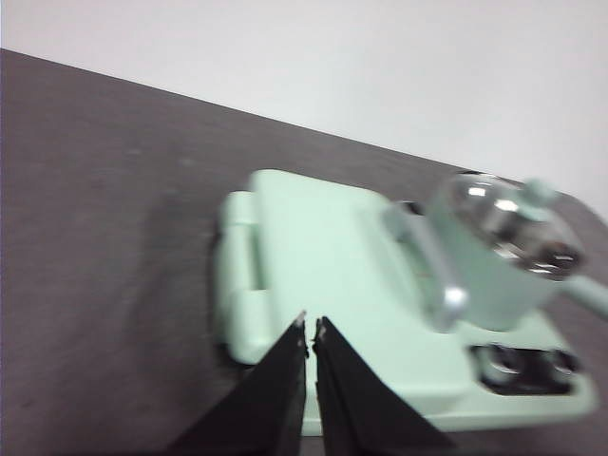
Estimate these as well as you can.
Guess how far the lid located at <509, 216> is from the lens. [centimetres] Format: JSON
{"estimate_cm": 42.9}
